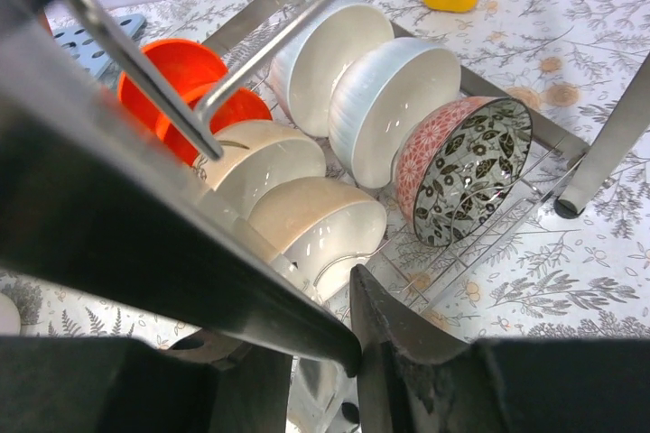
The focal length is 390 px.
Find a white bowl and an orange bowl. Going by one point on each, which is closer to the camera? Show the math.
White bowl: pixel (400, 81), depth: about 26.1 cm
Orange bowl: pixel (244, 107), depth: about 32.7 cm
Compare the depths: 26.1 < 32.7
Answer: white bowl
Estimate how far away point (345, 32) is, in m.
0.279
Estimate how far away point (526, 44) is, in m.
0.408
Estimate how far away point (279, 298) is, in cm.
7.0
